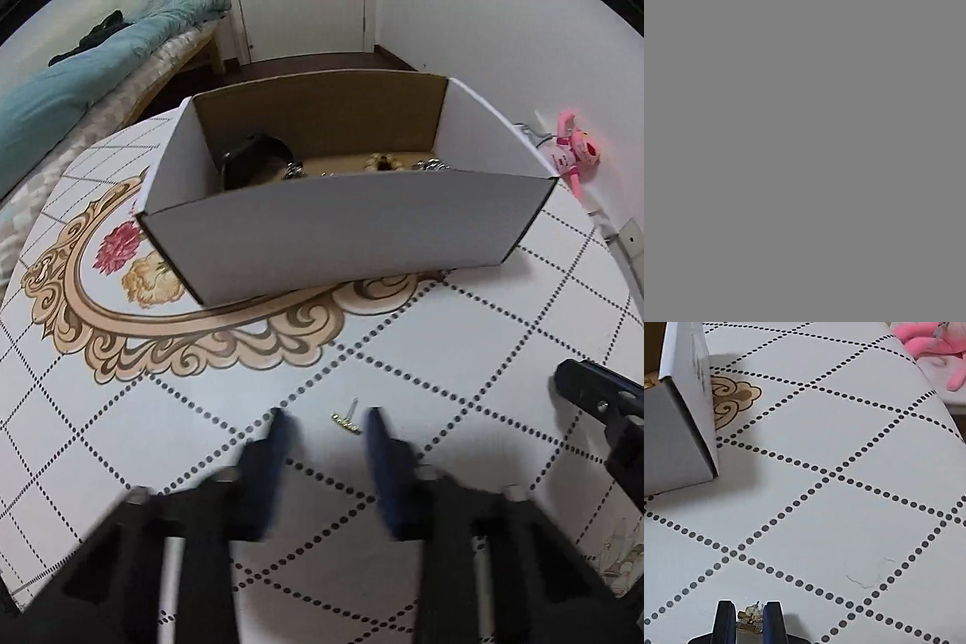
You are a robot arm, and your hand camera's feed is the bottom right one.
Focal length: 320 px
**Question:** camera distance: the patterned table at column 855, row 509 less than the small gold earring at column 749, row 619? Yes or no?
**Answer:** No

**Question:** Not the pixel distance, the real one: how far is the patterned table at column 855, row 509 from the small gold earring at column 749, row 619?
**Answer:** 7.0 centimeters

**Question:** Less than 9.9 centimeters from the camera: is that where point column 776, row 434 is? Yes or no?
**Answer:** No

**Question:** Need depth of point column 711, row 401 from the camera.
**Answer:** 18.6 centimeters

